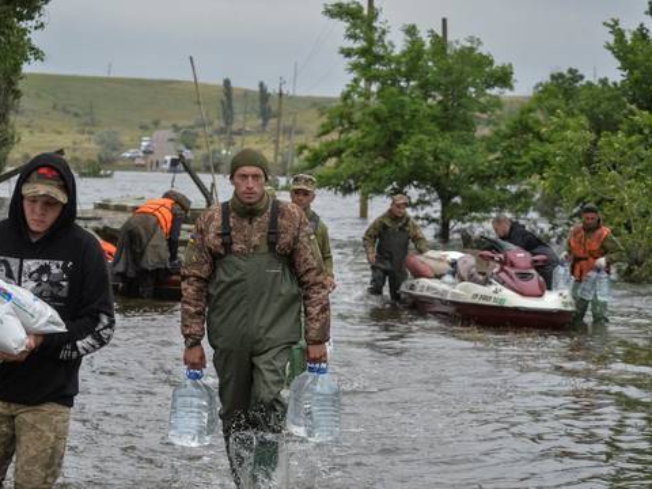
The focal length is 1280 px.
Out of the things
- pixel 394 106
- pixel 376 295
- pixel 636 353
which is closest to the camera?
pixel 636 353

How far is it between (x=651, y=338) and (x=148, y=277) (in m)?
7.26

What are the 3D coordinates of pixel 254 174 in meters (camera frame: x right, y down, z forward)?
(-0.39, -0.38, 7.04)

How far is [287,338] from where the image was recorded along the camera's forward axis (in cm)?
702

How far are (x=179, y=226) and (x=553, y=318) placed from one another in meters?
5.72

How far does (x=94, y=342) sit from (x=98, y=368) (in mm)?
7726

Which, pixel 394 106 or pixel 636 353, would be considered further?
pixel 394 106

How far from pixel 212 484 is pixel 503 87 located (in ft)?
109

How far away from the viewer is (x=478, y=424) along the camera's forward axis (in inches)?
427

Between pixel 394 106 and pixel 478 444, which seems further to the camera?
pixel 394 106

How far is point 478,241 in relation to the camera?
2065 centimetres

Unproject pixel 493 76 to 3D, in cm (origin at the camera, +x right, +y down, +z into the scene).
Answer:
(524, -524, 4021)

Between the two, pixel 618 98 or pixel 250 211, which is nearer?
pixel 250 211

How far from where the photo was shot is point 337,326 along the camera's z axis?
17976mm

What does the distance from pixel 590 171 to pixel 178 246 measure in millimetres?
16368

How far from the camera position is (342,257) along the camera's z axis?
33486 millimetres

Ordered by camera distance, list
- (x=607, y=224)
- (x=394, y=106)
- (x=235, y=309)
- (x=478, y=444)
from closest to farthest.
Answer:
(x=235, y=309) → (x=478, y=444) → (x=607, y=224) → (x=394, y=106)

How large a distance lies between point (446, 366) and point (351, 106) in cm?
2617

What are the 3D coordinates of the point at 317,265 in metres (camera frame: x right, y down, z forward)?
(-0.05, 0.12, 7.04)

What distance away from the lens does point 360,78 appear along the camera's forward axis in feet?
129

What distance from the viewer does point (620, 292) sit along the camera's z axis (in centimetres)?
2480

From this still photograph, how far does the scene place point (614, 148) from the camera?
28893 mm

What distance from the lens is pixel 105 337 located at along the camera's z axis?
5.57 meters
